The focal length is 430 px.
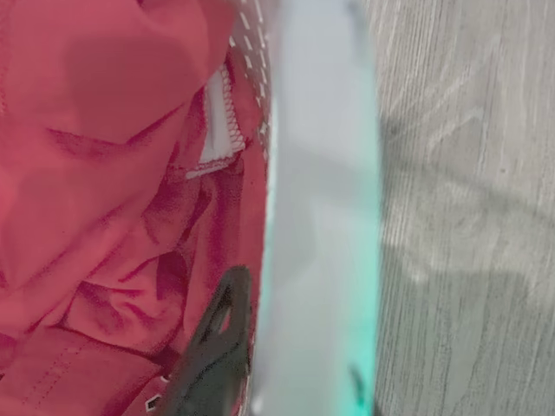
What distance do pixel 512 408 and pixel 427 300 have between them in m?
0.074

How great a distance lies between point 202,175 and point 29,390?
0.101 meters

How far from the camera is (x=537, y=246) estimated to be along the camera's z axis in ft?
0.779

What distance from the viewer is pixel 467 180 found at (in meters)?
0.241

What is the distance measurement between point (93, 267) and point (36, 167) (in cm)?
4.3

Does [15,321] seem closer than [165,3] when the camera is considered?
No

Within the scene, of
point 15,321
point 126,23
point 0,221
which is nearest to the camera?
point 126,23

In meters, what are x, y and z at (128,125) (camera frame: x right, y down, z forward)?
(-0.045, -0.025, 0.126)

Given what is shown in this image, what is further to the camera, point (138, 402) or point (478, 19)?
point (478, 19)

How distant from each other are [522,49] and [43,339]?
27.7cm

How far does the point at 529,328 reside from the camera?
9.30 inches

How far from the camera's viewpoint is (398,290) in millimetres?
241

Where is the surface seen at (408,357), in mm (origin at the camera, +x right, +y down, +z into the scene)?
(72, 83, 240)

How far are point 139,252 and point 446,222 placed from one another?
0.546ft

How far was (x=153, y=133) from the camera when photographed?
135 millimetres

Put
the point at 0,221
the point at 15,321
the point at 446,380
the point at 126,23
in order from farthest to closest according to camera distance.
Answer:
the point at 446,380
the point at 15,321
the point at 0,221
the point at 126,23

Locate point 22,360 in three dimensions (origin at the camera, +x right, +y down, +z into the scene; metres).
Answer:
(-0.095, 0.057, 0.154)

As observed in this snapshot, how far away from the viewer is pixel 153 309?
0.166 m

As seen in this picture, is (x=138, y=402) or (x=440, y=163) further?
(x=440, y=163)

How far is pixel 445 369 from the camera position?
0.782ft

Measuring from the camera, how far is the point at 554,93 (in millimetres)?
240

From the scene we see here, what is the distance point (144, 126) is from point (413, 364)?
0.195 m

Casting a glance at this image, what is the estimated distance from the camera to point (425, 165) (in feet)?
0.796
